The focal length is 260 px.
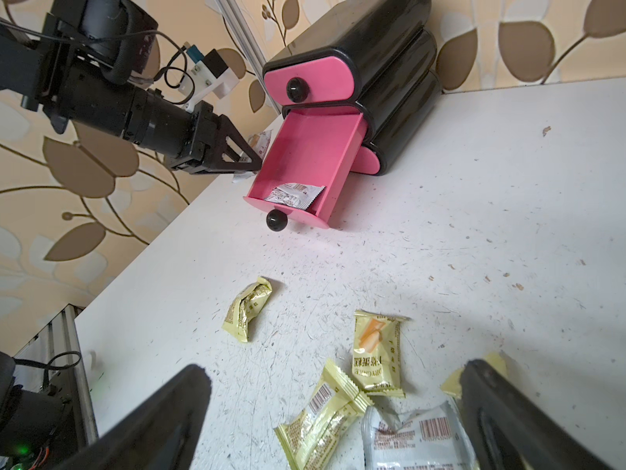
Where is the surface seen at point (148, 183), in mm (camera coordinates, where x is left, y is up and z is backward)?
(404, 118, -672)

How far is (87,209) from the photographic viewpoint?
1.992 feet

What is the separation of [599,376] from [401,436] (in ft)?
0.479

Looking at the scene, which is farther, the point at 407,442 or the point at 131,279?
the point at 131,279

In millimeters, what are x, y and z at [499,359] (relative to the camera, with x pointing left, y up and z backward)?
(-150, -93, -204)

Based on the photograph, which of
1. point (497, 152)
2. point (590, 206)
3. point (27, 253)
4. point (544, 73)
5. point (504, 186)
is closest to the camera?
point (590, 206)

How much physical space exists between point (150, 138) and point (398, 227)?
317 millimetres

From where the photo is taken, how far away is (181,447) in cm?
8.8

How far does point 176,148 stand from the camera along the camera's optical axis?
0.335 m

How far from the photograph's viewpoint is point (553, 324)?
0.204 m

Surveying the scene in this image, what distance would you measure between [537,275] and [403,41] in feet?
1.092

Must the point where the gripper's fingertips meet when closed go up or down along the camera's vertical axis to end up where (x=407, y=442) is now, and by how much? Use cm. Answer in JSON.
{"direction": "down", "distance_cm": 9.3}

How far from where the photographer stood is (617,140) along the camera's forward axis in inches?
10.71

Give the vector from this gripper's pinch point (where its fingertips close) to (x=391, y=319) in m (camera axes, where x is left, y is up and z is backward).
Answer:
(-0.071, -0.027, -0.157)

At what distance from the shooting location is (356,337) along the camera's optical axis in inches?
10.11

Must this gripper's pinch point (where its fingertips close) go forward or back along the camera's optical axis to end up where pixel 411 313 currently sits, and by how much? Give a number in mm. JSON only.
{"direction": "forward", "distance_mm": 168}

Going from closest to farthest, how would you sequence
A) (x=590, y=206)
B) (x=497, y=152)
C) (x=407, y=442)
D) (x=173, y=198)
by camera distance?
(x=407, y=442) → (x=590, y=206) → (x=497, y=152) → (x=173, y=198)

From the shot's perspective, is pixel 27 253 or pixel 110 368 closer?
pixel 110 368

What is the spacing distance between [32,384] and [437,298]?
0.684m

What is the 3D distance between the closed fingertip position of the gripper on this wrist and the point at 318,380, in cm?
19.2

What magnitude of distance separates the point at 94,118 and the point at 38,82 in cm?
4.3

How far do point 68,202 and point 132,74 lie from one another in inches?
17.92

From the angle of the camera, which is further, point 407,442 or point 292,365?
point 292,365

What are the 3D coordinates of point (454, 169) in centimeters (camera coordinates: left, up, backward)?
(-19.9, 8.6, -35.6)

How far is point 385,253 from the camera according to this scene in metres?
0.322

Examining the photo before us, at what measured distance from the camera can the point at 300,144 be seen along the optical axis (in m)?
0.433

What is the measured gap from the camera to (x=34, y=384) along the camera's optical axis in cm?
49.0
